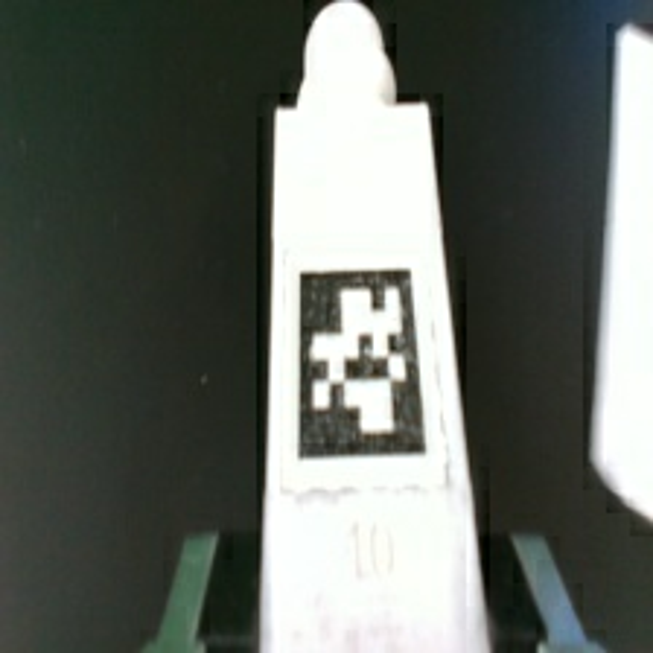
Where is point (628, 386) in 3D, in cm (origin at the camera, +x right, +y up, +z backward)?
(9.1, -1.1, -14.1)

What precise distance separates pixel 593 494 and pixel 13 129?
19.2 centimetres

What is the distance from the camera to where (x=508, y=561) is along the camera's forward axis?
7.9 centimetres

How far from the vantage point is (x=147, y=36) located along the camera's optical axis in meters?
0.175

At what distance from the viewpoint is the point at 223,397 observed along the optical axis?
129mm

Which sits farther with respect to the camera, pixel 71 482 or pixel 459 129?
pixel 459 129

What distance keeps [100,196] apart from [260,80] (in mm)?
60

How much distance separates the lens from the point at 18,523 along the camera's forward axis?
11.4 cm

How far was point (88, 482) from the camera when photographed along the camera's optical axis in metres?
0.119

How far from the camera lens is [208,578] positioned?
0.252 feet

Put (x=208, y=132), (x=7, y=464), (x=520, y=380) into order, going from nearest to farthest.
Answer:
(x=7, y=464)
(x=520, y=380)
(x=208, y=132)

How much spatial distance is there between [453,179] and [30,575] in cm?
14.2

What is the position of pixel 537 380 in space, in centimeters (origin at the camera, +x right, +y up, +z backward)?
(6.3, -1.0, -14.0)

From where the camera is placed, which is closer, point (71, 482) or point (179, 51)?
point (71, 482)

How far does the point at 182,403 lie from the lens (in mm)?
128

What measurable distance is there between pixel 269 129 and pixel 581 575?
124mm

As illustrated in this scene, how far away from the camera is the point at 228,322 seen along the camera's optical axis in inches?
5.40

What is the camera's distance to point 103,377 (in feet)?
0.421

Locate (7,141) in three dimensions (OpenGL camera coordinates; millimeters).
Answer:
(-107, 34, -152)

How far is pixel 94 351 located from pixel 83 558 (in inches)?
1.32

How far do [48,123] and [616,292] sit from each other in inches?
7.59

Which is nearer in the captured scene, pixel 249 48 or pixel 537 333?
pixel 537 333

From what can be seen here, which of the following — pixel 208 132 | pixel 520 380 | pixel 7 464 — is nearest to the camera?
pixel 7 464
